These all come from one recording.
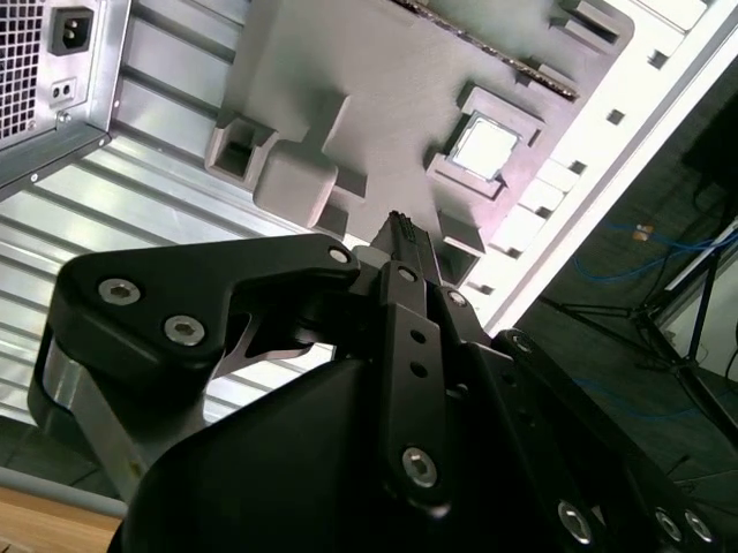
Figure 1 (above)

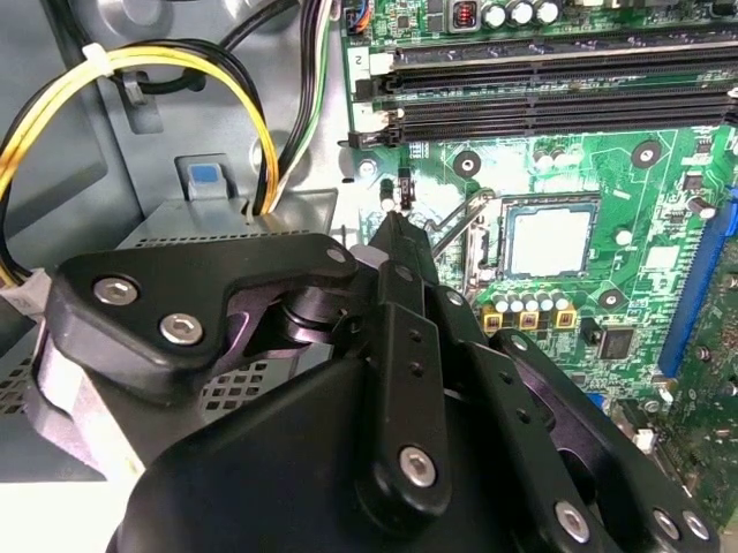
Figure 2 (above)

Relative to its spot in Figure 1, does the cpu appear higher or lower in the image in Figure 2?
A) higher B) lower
B
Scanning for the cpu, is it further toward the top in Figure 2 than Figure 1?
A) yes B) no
B
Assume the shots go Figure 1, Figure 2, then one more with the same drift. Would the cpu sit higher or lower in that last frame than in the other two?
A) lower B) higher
A
